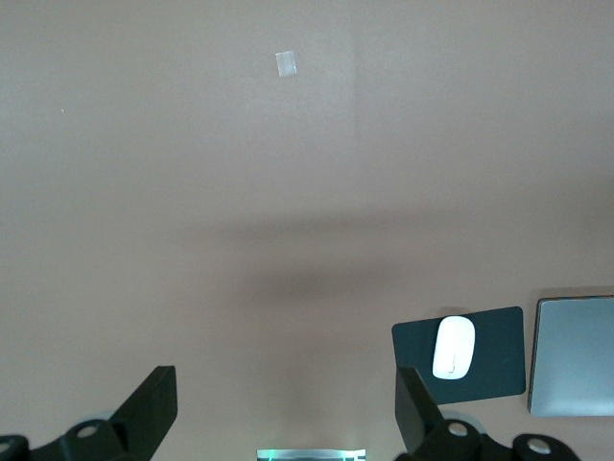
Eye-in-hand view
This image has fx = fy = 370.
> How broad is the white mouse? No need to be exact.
about 59 mm
